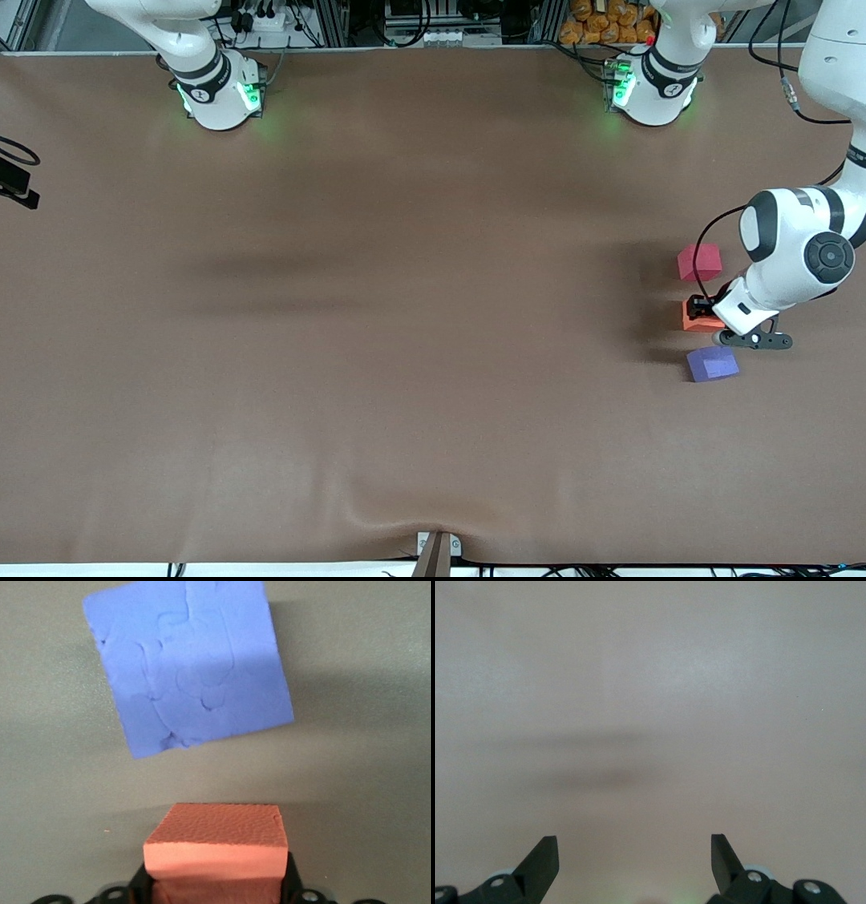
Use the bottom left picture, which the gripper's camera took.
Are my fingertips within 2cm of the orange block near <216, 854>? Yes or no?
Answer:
no
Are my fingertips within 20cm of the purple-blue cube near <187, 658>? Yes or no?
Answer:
yes
